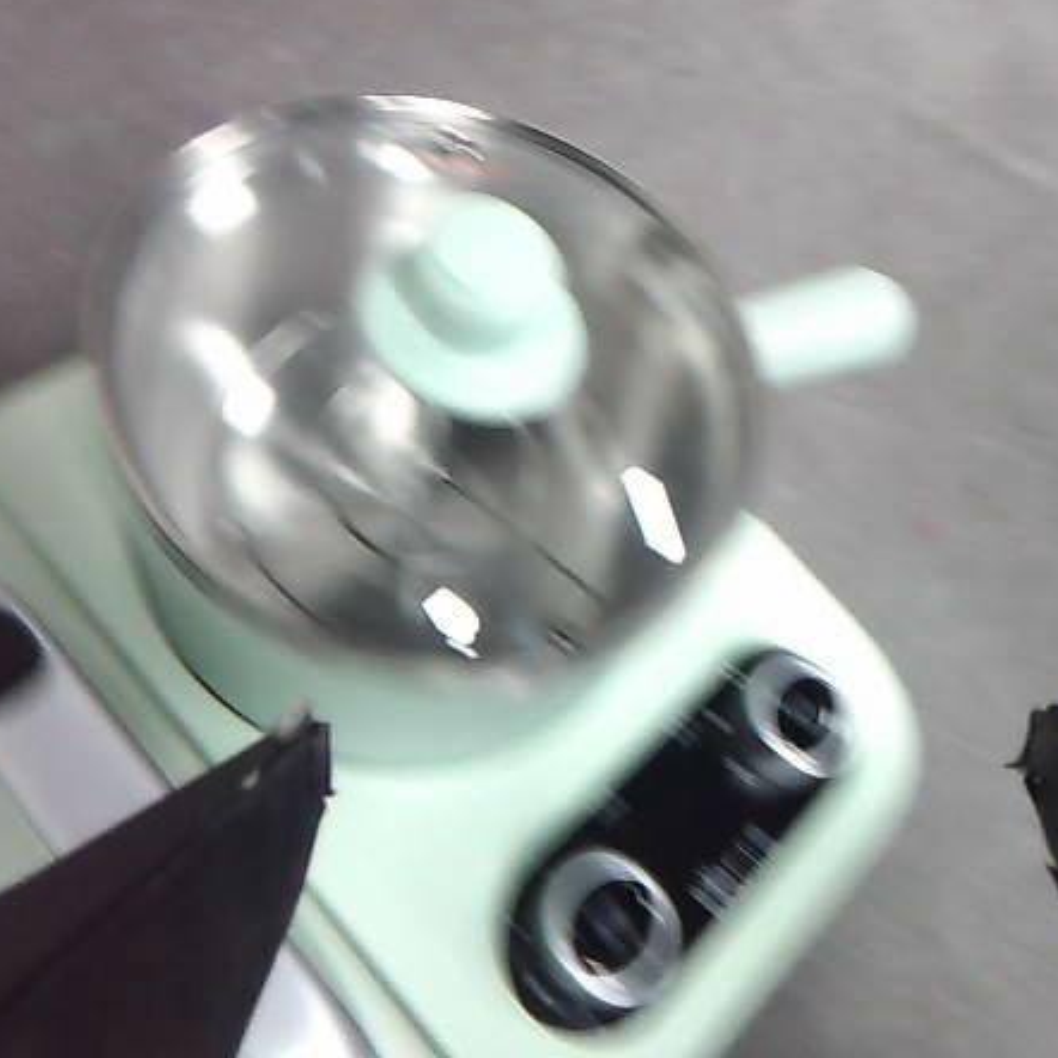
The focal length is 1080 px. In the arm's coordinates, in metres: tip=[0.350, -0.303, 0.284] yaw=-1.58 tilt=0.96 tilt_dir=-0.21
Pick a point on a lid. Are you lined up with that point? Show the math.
Lid: pixel (427, 381)
Where the gripper would land if lowered vertically: (475, 998)
Error right in the image ≈ -0.035 m
Error up in the image ≈ 0.106 m
Image right, in the arm's axes = (cos(yaw), sin(yaw)) = (cos(-1.58), sin(-1.58)) = (-0.009, -1.000)
Image up, in the arm's axes = (-sin(yaw), cos(yaw)) = (1.000, -0.009)
Move = error right · image right + error up · image up = -0.035 · (-0.009, -1.000) + 0.106 · (1.000, -0.009) = (0.106, 0.034) m
Target = tip + move = (0.350, -0.303) + (0.106, 0.034) = (0.456, -0.269) m
Distance to move = √(0.106² + 0.034²) = 0.111 m
Lined up (within 0.02 m)? 0.111 ≥ 0.02, so no
